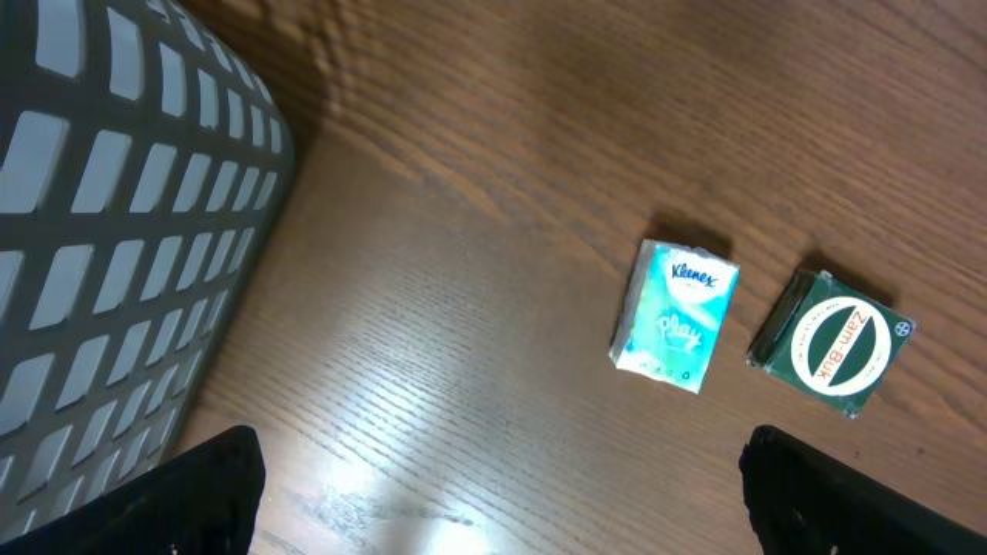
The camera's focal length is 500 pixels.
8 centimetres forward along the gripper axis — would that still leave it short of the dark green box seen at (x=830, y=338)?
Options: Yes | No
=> Yes
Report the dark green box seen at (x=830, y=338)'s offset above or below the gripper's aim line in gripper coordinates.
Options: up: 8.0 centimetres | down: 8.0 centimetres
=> down: 8.0 centimetres
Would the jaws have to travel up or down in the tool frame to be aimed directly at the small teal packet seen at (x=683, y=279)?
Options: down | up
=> down
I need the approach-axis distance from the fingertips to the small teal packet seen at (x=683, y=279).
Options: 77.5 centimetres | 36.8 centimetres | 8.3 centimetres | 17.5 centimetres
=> 17.5 centimetres
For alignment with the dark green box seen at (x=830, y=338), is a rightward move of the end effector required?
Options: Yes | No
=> Yes
